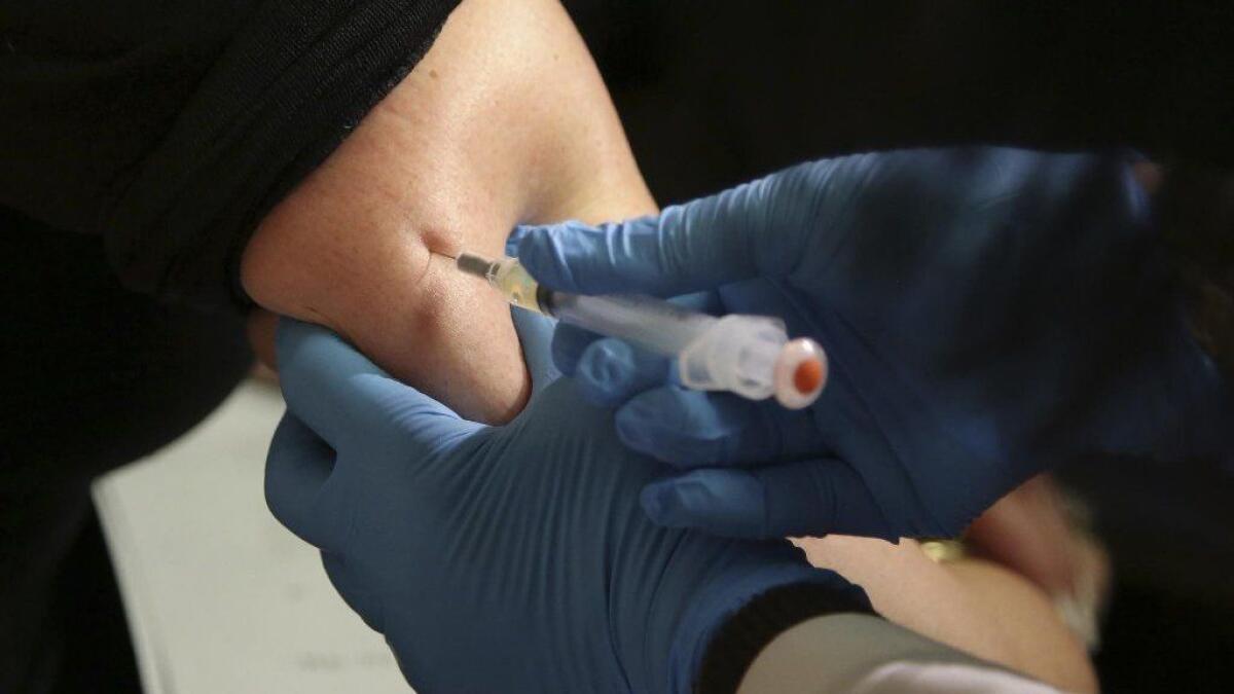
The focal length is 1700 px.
**I need to know: is the spot at (1023,331) nearer the camera than the spot at (892,575) is?**
yes

**Assess if the spot at (356,377) is at a larger distance from the camera than the syringe at (677,335).**
yes

**What's the camera depth reading for the syringe barrel at (630,319)? Answer in a sentence.**
Judging by eye, the syringe barrel at (630,319) is 437 mm from the camera.

**What is the distance between the syringe barrel at (630,319) and the syringe at (677,335), measured point to point? Answer in a sentence.**
The syringe barrel at (630,319) and the syringe at (677,335) are 18 mm apart.

**How far into the scene is the spot at (409,24), counting from the camera? Answer in a sentence.**
From the lens, the spot at (409,24) is about 498 mm away.

